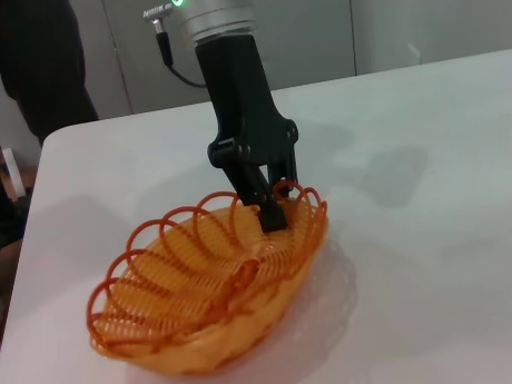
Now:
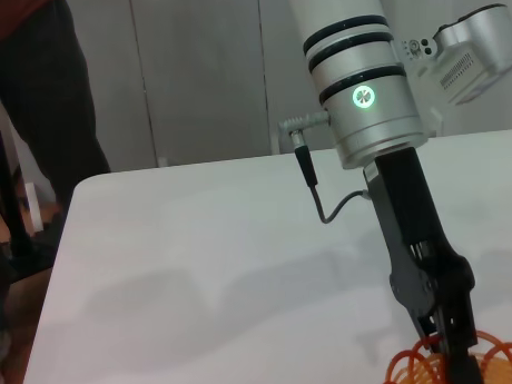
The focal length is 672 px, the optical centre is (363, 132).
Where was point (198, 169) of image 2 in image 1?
[170, 115]
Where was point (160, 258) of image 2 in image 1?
[136, 204]
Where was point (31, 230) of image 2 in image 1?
[14, 196]
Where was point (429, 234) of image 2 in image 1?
moved
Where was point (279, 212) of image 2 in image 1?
hidden
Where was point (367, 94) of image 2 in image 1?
moved
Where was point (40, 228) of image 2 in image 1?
[22, 193]
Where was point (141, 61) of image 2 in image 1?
[108, 16]
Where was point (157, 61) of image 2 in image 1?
[124, 15]
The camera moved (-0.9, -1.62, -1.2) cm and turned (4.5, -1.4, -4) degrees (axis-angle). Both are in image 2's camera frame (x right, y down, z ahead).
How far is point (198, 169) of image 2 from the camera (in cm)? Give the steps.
Match in image 1: (170, 115)
Lens distortion: small
Corrected for the turn = (170, 115) rotated by (-4.5, 1.4, 4) degrees = (187, 155)
Shift in y = 155 - 169 = -14 px
Pixels from centre = 155 - 132 = 23 px
Depth = (focal length * move down - pixels from centre * move ahead) / shift = (672 * (-1.62) - 23 * (-1.2)) / (-14) = (-1088.64 - (-27.6)) / (-14) = -1061.04 / (-14) = 75.8 cm
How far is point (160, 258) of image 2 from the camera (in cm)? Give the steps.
Match in image 1: (136, 204)
Lens distortion: small
Corrected for the turn = (136, 204) rotated by (-4.5, 1.4, 4) degrees = (146, 242)
Shift in y = 242 - 258 = -16 px
Pixels from centre = 242 - 132 = 110 px
Depth = (focal length * move down - pixels from centre * move ahead) / shift = (672 * (-1.62) - 110 * (-1.2)) / (-16) = (-1088.64 - (-132)) / (-16) = -956.64 / (-16) = 59.8 cm
